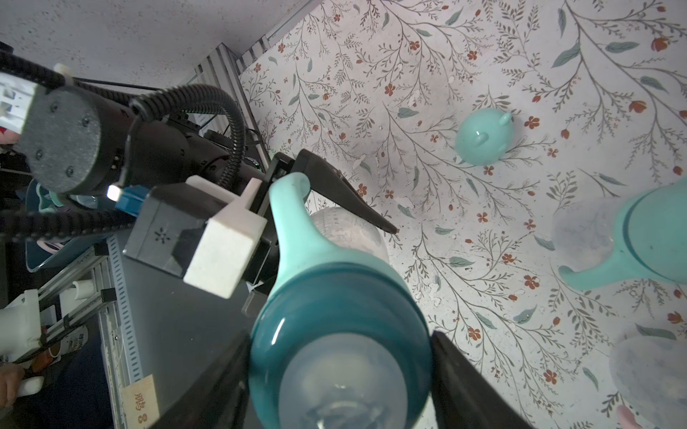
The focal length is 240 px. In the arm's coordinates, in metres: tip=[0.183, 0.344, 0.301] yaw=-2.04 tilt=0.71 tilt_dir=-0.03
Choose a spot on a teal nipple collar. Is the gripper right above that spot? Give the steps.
Teal nipple collar: pixel (334, 296)
Spot straight below the gripper: (342, 347)
Gap right in the picture ~ 0.004 m
Gap up in the picture ~ 0.021 m
Picture right, in the arm's axes = (cos(yaw), sin(yaw)) = (cos(-2.04), sin(-2.04)) = (-0.452, -0.892)
Picture up, in the arm's axes = (-sin(yaw), cos(yaw)) = (0.892, -0.452)
Move = gap right * picture right + gap up * picture up = 0.004 * (-0.452, -0.892) + 0.021 * (0.892, -0.452) = (0.017, -0.013) m
New position = tip + move = (0.183, 0.344) + (0.017, -0.013) = (0.200, 0.331) m
Length of the move = sqrt(0.017**2 + (-0.013)**2) = 0.021 m
Lined up (within 0.02 m)? 0.021 >= 0.02, so no
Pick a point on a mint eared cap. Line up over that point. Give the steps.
Mint eared cap: pixel (484, 137)
Spot straight below the gripper: (342, 347)
Gap right in the picture ~ 0.105 m
Gap up in the picture ~ 0.170 m
Picture right, in the arm's axes = (cos(yaw), sin(yaw)) = (cos(-2.04), sin(-2.04)) = (-0.452, -0.892)
Picture up, in the arm's axes = (-sin(yaw), cos(yaw)) = (0.892, -0.452)
Move = gap right * picture right + gap up * picture up = 0.105 * (-0.452, -0.892) + 0.170 * (0.892, -0.452) = (0.104, -0.170) m
New position = tip + move = (0.183, 0.344) + (0.104, -0.170) = (0.287, 0.174) m
Length of the move = sqrt(0.104**2 + (-0.170)**2) = 0.199 m
Lined up already (within 0.02 m)? 0.199 >= 0.02, so no
